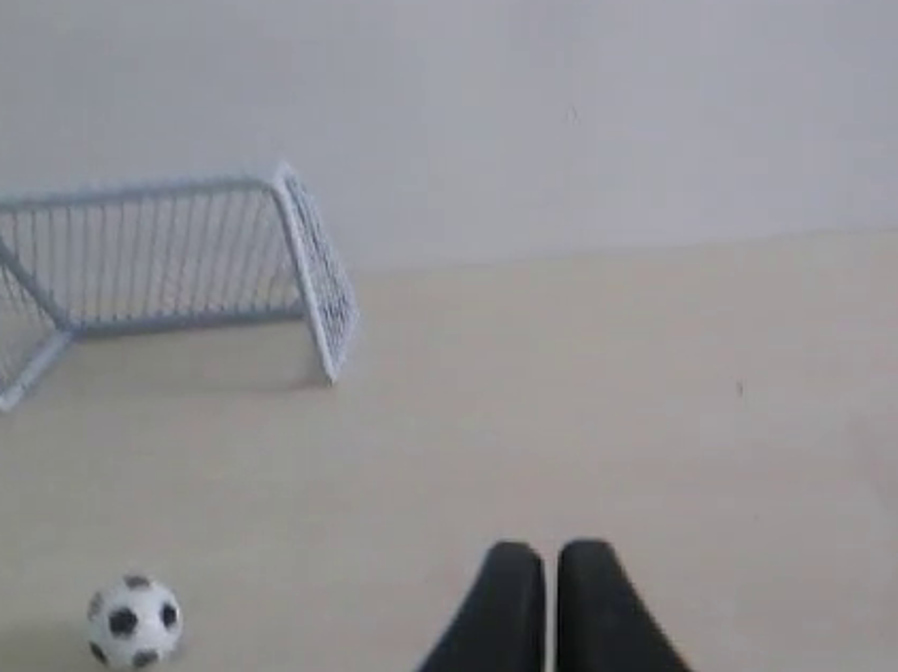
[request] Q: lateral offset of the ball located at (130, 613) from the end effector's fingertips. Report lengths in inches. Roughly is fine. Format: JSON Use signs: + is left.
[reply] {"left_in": 7}
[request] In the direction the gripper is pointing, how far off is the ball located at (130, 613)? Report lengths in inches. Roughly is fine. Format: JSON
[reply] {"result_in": 10}
